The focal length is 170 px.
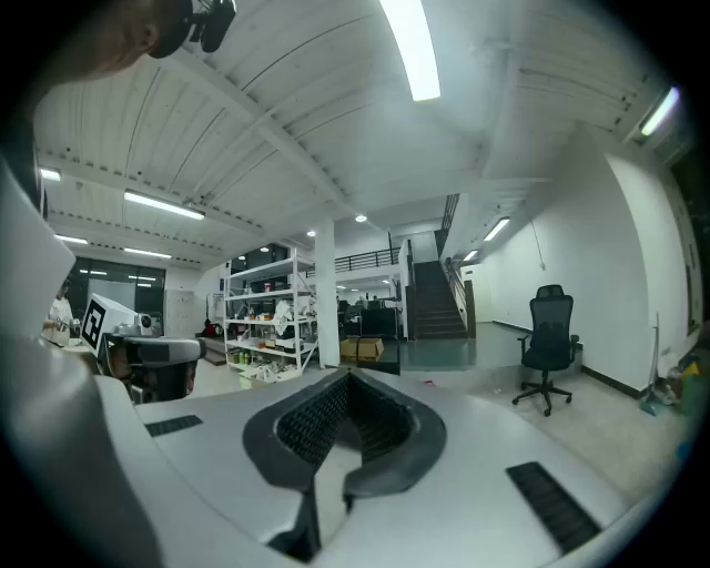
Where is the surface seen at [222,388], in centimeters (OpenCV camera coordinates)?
(-200.4, 157.9, 199.9)

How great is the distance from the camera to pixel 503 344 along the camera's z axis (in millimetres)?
2362

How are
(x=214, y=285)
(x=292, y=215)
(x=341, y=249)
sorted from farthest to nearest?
(x=341, y=249) > (x=214, y=285) > (x=292, y=215)

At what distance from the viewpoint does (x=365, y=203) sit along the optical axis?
2400 millimetres

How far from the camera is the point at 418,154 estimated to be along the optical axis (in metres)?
1.64

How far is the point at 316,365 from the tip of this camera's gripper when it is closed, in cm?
281.2

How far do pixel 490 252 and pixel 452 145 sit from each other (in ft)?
13.56

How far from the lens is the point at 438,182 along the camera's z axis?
1955 mm

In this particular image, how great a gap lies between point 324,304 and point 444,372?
6.157ft

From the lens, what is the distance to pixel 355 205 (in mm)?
2463

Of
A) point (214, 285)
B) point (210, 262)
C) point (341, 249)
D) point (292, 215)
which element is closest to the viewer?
point (292, 215)

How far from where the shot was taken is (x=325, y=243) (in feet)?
8.49

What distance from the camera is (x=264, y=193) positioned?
2184 millimetres

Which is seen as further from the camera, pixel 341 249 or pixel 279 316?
pixel 341 249

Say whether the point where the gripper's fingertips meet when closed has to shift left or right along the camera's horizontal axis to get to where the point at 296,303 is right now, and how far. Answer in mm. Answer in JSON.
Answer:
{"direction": "left", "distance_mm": 701}

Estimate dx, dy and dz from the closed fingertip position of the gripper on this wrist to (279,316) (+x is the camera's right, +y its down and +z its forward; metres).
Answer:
(-0.967, 0.341, 2.046)

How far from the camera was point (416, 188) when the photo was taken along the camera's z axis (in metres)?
2.09

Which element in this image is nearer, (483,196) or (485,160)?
(485,160)

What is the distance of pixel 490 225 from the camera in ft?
10.85

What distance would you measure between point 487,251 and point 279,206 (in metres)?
5.79

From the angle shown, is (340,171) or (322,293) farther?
(322,293)

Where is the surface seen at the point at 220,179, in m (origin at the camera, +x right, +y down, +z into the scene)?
(-1.748, -1.451, 1.672)

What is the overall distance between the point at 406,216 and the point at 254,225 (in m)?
6.52

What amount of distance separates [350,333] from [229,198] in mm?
4180

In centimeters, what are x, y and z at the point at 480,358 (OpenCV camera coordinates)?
(189.9, 104.5, 199.3)

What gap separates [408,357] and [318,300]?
5.696ft

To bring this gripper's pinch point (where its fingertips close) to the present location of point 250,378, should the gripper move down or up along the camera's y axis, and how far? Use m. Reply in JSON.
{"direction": "down", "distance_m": 1.216}
